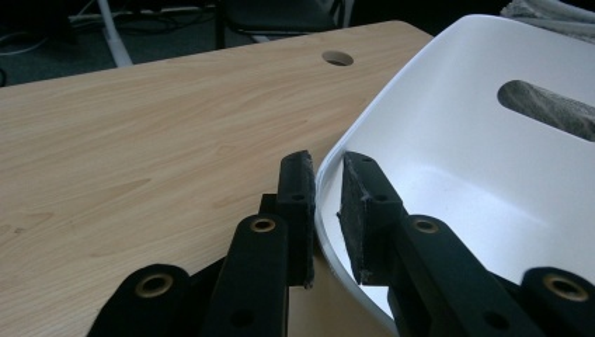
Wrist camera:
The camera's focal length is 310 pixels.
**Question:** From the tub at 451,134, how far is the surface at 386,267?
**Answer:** 23.0 cm

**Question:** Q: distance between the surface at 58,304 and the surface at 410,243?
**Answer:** 22.5 cm

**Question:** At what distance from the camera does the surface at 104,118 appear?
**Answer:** 31.1 cm

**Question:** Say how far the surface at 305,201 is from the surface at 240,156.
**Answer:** 22.7 cm

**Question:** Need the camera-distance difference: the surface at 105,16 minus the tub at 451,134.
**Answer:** 120.8 cm

